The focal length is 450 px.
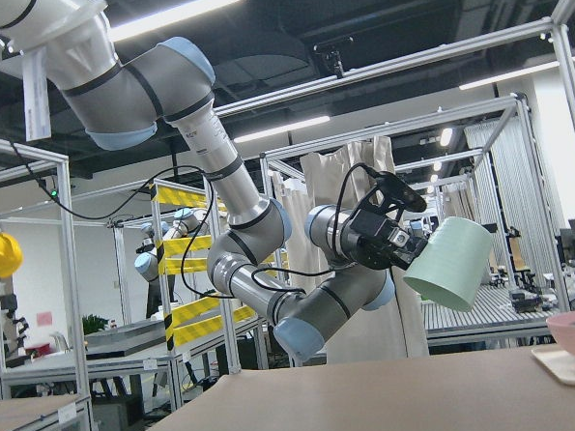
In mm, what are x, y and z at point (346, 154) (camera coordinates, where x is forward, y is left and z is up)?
(2053, -271, 283)

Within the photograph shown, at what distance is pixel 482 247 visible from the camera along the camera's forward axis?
0.584 metres

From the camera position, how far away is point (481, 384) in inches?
39.99

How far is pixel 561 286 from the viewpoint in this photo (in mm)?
1762

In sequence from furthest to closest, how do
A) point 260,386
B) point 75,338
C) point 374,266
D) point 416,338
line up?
point 416,338
point 75,338
point 260,386
point 374,266

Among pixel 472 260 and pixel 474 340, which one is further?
pixel 474 340

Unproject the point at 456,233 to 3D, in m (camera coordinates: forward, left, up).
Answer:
(0.582, -0.221, -0.023)

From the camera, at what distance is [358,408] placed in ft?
3.257

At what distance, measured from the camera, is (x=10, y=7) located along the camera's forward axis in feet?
2.070

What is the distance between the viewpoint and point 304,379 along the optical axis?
1.306 m

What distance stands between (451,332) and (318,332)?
4.158 ft

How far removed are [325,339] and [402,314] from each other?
1.171 meters

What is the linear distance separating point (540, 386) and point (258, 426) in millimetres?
607

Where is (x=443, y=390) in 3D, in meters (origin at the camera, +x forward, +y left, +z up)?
(1.013, -0.352, -0.397)

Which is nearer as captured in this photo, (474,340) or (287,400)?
(287,400)

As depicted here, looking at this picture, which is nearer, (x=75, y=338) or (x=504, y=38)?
(x=504, y=38)

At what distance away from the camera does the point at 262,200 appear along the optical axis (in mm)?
1039

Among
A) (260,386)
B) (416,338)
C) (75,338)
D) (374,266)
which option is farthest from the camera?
(416,338)

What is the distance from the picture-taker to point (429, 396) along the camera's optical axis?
0.991 m

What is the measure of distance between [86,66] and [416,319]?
1535mm

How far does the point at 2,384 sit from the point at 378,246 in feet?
9.133

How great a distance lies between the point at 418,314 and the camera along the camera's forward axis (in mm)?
1830

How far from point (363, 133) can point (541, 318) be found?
1.054 meters
